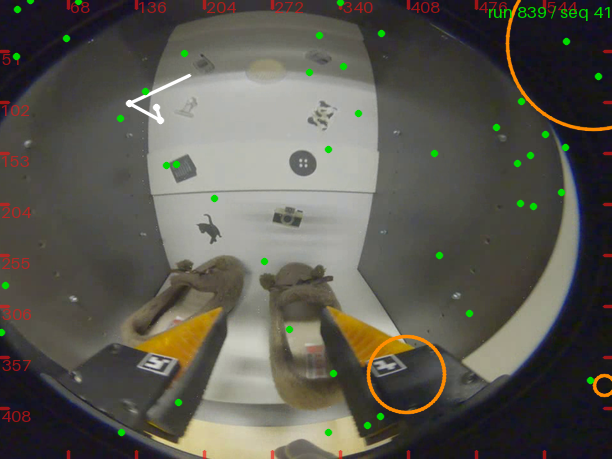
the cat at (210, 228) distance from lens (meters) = 0.264
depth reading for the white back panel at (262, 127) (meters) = 0.226
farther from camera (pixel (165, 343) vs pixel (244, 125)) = pixel (244, 125)
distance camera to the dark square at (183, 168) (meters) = 0.224
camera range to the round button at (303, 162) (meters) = 0.254
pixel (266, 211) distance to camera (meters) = 0.269
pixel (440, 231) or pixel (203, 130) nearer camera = pixel (440, 231)
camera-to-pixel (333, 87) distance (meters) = 0.216
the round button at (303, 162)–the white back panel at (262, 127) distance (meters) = 0.074
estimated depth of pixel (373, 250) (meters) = 0.305
